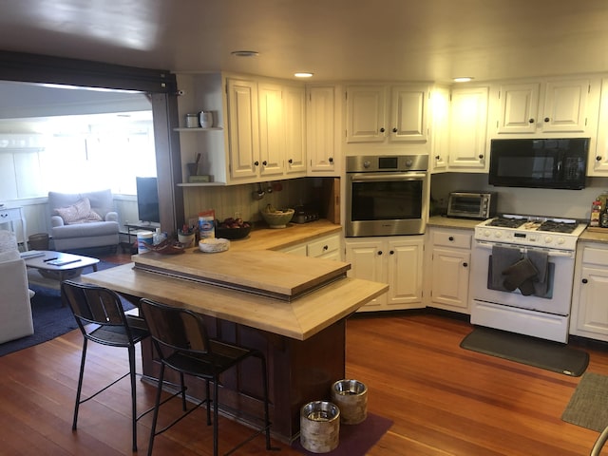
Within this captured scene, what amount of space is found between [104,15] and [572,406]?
11.1 feet

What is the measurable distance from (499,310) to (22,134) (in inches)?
297

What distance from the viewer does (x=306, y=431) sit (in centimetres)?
253

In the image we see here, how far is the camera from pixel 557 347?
3.83 metres

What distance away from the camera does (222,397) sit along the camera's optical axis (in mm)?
2912

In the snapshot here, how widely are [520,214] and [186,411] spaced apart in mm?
3426

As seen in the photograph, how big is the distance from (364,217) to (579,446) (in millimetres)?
2380

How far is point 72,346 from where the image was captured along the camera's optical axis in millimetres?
3953

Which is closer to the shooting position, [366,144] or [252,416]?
[252,416]

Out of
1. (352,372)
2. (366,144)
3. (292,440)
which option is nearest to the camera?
(292,440)

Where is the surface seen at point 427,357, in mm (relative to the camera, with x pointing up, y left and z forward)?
(-1009, -964, 3691)

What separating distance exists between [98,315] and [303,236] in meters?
1.80

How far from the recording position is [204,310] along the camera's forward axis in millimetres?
2410

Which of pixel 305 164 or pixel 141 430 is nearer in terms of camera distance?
pixel 141 430

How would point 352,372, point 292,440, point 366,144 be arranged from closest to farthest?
point 292,440 → point 352,372 → point 366,144

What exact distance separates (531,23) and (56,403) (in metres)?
3.46

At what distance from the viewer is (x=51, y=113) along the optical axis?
5.98 meters

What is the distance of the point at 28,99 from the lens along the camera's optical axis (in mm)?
5430

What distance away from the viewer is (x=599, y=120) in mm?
3809

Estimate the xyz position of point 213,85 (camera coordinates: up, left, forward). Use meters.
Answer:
(1.06, 0.67, 3.51)

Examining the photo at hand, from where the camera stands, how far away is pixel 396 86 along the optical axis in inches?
164

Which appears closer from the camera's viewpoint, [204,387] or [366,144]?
[204,387]

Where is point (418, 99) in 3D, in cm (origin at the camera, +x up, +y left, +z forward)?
(114, -102, 422)
